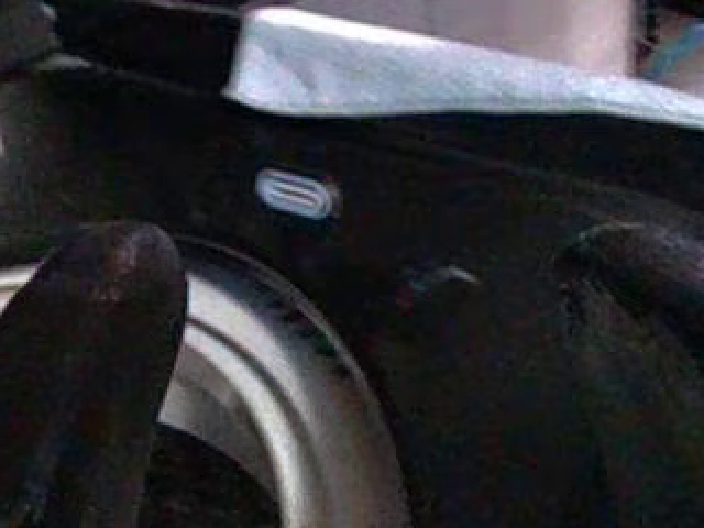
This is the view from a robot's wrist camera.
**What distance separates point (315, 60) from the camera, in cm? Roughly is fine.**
~36cm

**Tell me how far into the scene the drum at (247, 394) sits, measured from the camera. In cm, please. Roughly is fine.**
~45cm

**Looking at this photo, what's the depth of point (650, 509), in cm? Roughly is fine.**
~9cm

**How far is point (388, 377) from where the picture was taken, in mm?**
~387mm

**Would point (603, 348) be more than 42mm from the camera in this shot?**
yep

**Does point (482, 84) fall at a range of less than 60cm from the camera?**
yep

